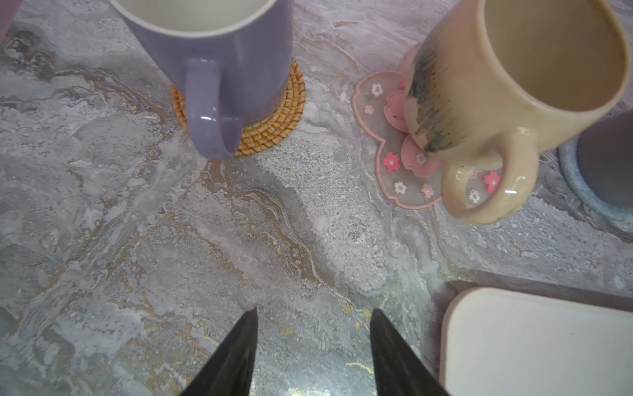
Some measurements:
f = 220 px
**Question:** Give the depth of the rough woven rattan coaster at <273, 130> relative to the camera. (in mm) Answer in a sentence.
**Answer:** The camera is separated from the rough woven rattan coaster at <273, 130> by 181 millimetres.

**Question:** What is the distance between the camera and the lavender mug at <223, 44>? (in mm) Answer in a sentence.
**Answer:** The lavender mug at <223, 44> appears at a camera distance of 97 millimetres.

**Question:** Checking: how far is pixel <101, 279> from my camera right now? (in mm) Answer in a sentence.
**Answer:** Pixel <101, 279> lies at roughly 154 millimetres from the camera.

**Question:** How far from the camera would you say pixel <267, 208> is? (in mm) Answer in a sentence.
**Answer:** Looking through the camera, pixel <267, 208> is about 174 millimetres away.

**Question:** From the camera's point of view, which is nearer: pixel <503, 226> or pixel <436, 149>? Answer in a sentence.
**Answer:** When pixel <503, 226> and pixel <436, 149> are compared by distance to the camera, the closer is pixel <436, 149>.

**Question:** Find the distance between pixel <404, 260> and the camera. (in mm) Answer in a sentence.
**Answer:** Judging by eye, pixel <404, 260> is 176 millimetres from the camera.

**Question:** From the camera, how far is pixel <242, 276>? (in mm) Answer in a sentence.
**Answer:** Pixel <242, 276> is at a depth of 163 millimetres.

